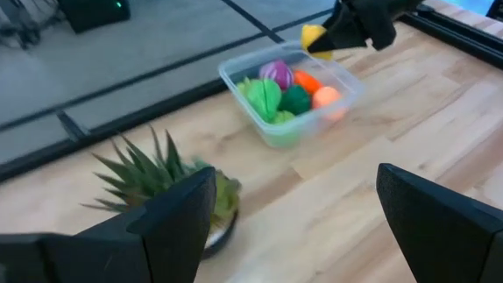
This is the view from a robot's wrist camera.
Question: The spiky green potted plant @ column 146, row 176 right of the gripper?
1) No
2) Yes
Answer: 1

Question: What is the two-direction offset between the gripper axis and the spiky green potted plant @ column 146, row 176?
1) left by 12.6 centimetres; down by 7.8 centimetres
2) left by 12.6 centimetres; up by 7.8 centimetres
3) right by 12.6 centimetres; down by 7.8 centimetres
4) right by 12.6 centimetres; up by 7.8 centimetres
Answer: 1

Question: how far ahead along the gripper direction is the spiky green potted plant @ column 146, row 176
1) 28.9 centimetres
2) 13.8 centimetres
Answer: 2

